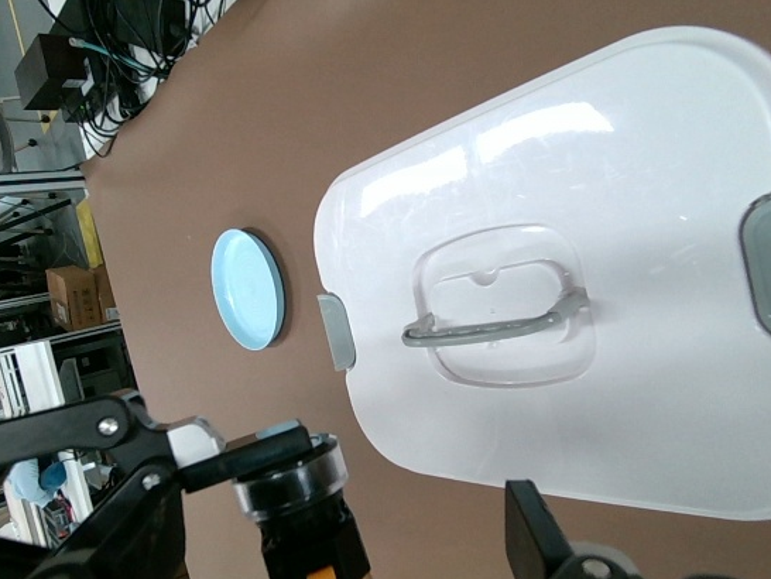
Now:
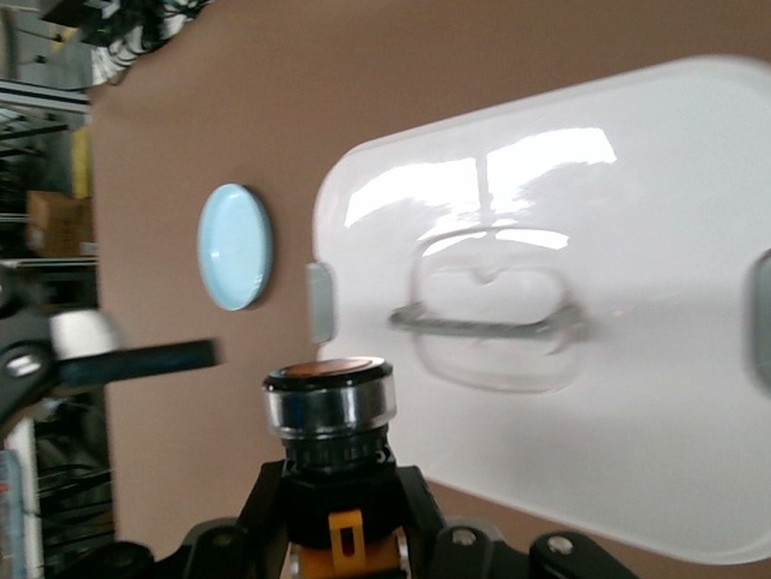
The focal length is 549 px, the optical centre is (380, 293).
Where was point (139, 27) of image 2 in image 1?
[116, 97]
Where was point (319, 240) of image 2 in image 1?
[324, 272]
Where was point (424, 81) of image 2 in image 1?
[395, 95]
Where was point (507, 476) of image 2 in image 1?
[547, 468]
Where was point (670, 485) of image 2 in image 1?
[705, 449]
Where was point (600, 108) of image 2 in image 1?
[562, 97]
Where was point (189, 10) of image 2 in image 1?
[161, 71]
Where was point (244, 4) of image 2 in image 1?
[211, 55]
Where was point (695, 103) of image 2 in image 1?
[651, 76]
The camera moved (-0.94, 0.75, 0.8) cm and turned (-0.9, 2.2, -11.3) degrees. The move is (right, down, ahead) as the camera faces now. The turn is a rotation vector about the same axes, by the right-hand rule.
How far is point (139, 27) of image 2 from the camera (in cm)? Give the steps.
Same point in image 1: (116, 97)
Lens distortion: small
Without the rotation = (116, 97) rotated by (0.9, -2.2, 11.3) degrees = (134, 32)
Parallax in x = 134 - 139 = -5 px, too small to triangulate
Depth by eye ≈ 99.2 cm
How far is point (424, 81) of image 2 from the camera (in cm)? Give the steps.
Same point in image 1: (395, 95)
Lens distortion: small
Without the rotation = (395, 95) rotated by (0.9, -2.2, 11.3) degrees = (414, 90)
Parallax in x = 414 - 424 = -10 px
Pixels from centre = 414 - 380 = 34 px
Depth = (focal length × move right - pixels from centre × move ahead) / parallax = (549 × (-0.94) - 34 × 0.8) / (-10) = (-516.06 - 27.2) / (-10) = -543.26 / (-10) = 54.3 cm
